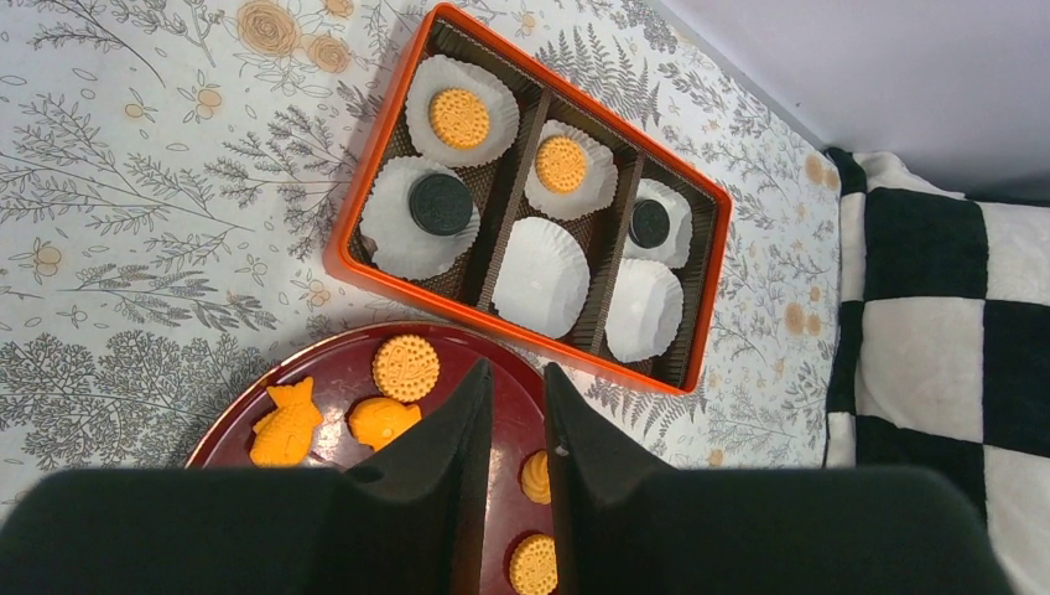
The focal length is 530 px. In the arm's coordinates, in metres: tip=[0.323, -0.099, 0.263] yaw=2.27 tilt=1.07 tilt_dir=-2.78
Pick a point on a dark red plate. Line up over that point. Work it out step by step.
Dark red plate: pixel (333, 360)
Spot straight below the gripper: (337, 363)
Error right in the picture ≈ -0.003 m
Error up in the picture ≈ 0.003 m
Picture right, in the arm's axes = (cos(yaw), sin(yaw)) = (cos(2.27), sin(2.27)) = (-0.644, 0.765)
Picture up, in the arm's axes = (-sin(yaw), cos(yaw)) = (-0.765, -0.644)
Move = error right × picture right + error up × picture up = -0.003 × (-0.644, 0.765) + 0.003 × (-0.765, -0.644) = (0.000, -0.004) m
Goal = tip + move = (0.323, -0.099) + (0.000, -0.004) = (0.323, -0.103) m
Distance to move = √(0.000² + (-0.004)²) = 0.004 m
Lined up before moving (within 0.02 m)? 0.004 < 0.02, so yes
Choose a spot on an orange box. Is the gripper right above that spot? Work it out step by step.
Orange box: pixel (577, 112)
Spot straight below the gripper: (337, 363)
Error right in the picture ≈ 0.176 m
Error up in the picture ≈ 0.206 m
Picture right, in the arm's axes = (cos(yaw), sin(yaw)) = (cos(2.27), sin(2.27)) = (-0.644, 0.765)
Picture up, in the arm's axes = (-sin(yaw), cos(yaw)) = (-0.765, -0.644)
Move = error right × picture right + error up × picture up = 0.176 × (-0.644, 0.765) + 0.206 × (-0.765, -0.644) = (-0.271, 0.002) m
Goal = tip + move = (0.323, -0.099) + (-0.271, 0.002) = (0.052, -0.097) m
Distance to move = √((-0.271)² + 0.002²) = 0.271 m
Lined up (within 0.02 m)? 0.271 ≥ 0.02, so no
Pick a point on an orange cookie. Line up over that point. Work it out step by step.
Orange cookie: pixel (406, 366)
Spot straight below the gripper: (337, 363)
Error right in the picture ≈ 0.046 m
Error up in the picture ≈ -0.001 m
Picture right, in the arm's axes = (cos(yaw), sin(yaw)) = (cos(2.27), sin(2.27)) = (-0.644, 0.765)
Picture up, in the arm's axes = (-sin(yaw), cos(yaw)) = (-0.765, -0.644)
Move = error right × picture right + error up × picture up = 0.046 × (-0.644, 0.765) + (-0.001) × (-0.765, -0.644) = (-0.029, 0.036) m
Goal = tip + move = (0.323, -0.099) + (-0.029, 0.036) = (0.294, -0.063) m
Distance to move = √((-0.029)² + 0.036²) = 0.046 m
Lined up before moving (within 0.02 m)? 0.046 ≥ 0.02, so no
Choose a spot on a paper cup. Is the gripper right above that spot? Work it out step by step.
Paper cup: pixel (545, 273)
Spot straight below the gripper: (337, 363)
Error right in the picture ≈ 0.165 m
Error up in the picture ≈ 0.075 m
Picture right, in the arm's axes = (cos(yaw), sin(yaw)) = (cos(2.27), sin(2.27)) = (-0.644, 0.765)
Picture up, in the arm's axes = (-sin(yaw), cos(yaw)) = (-0.765, -0.644)
Move = error right × picture right + error up × picture up = 0.165 × (-0.644, 0.765) + 0.075 × (-0.765, -0.644) = (-0.164, 0.078) m
Goal = tip + move = (0.323, -0.099) + (-0.164, 0.078) = (0.159, -0.021) m
Distance to move = √((-0.164)² + 0.078²) = 0.182 m
Lined up (within 0.02 m)? 0.182 ≥ 0.02, so no
